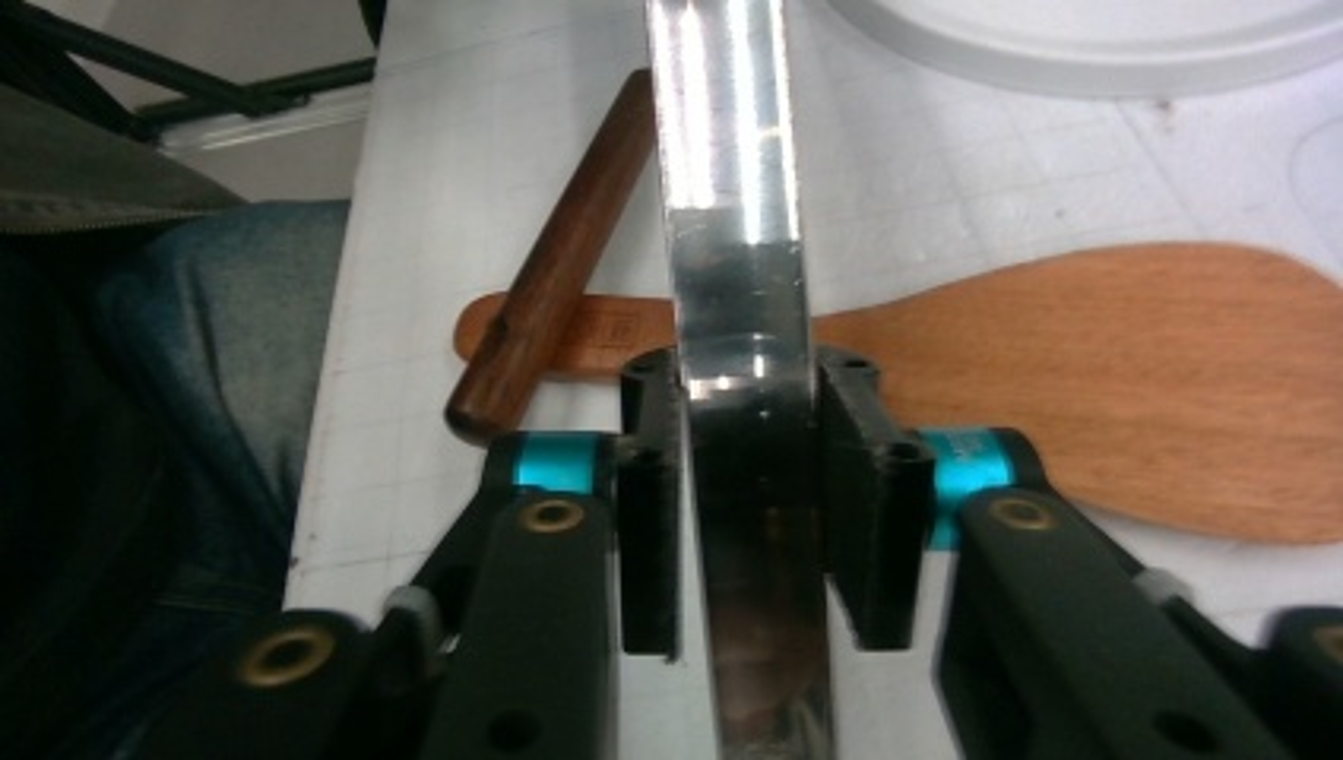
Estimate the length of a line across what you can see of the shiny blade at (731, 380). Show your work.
Real size ≈ 1.6 cm
Endpoints: (686, 384), (812, 373)
Size in the image = √((812 - 686)² + (384 - 373)²) = 126 px
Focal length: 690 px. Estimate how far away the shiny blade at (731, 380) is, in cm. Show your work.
Distance = focal length · real size / size in the image = 690 · 1.6 / 126 = 8.8 cm
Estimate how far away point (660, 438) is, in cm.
7.8
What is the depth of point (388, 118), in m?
0.26
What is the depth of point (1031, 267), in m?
0.17
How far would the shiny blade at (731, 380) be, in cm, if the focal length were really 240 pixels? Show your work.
Distance = focal length · real size / size in the image = 240 · 1.6 / 126 = 3.0 cm
